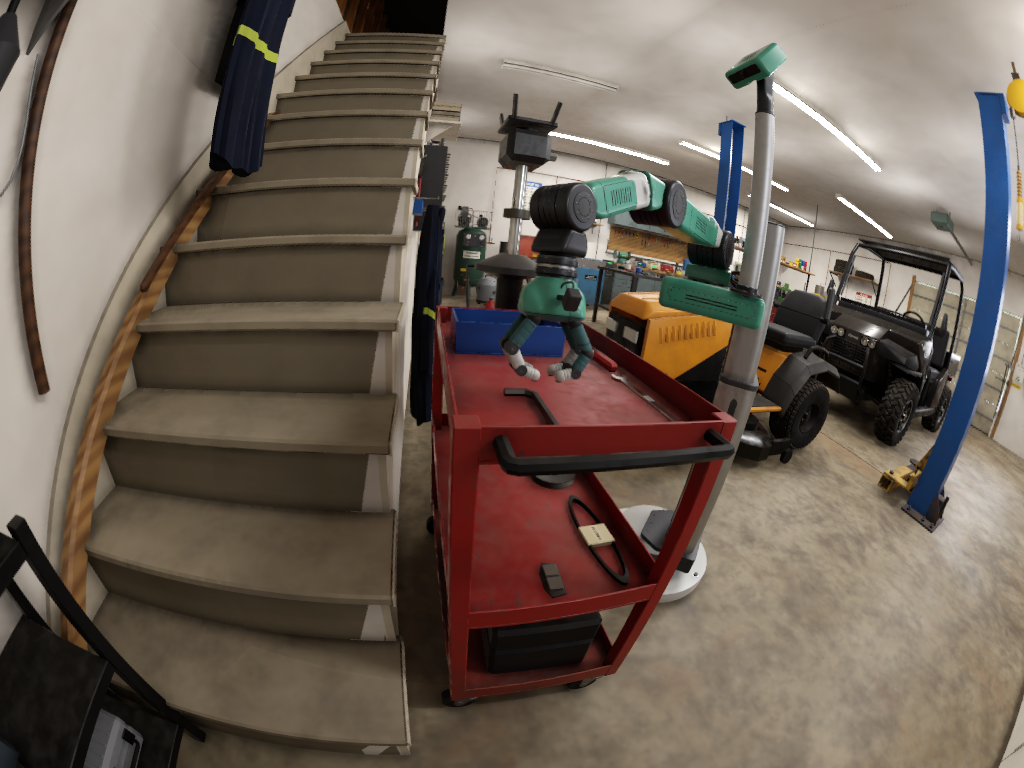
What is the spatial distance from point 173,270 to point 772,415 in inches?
128.00

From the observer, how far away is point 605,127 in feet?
14.898

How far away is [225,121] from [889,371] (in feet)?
15.581

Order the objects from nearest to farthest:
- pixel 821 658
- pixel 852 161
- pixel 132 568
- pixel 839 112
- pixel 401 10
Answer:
pixel 132 568
pixel 821 658
pixel 839 112
pixel 852 161
pixel 401 10

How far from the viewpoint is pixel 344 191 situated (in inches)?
44.79

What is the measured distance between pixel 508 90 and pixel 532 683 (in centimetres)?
506.6

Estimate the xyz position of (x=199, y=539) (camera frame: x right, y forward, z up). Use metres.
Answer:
(-0.691, 0.609, -0.344)

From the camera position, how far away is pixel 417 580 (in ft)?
3.650

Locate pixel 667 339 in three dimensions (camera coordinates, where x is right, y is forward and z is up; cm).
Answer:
(80.1, 187.5, 22.9)

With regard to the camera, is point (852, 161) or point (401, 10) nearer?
point (852, 161)

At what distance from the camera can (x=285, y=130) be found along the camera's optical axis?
1319mm

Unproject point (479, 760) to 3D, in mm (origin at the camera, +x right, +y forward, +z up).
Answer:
(-74, 582, -860)

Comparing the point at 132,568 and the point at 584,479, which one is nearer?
the point at 132,568

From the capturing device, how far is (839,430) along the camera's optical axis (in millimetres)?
2638

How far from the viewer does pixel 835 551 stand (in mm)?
1245

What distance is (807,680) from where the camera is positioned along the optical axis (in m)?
0.696

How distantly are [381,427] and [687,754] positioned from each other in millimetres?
1121

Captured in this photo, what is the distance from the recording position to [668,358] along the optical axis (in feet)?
6.333

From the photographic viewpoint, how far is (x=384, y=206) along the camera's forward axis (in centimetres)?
119.1

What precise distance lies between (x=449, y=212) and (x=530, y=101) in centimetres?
279.6

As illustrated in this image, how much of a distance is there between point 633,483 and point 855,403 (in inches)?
162.13

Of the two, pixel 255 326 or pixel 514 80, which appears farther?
pixel 514 80

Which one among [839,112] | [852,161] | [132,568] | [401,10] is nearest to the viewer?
[132,568]
